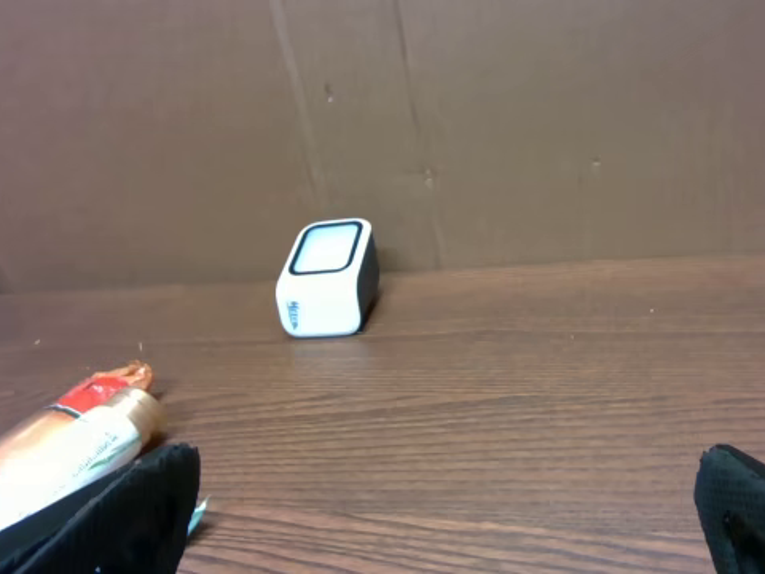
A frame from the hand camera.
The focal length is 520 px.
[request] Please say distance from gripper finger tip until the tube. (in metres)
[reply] It measures 0.382 m.
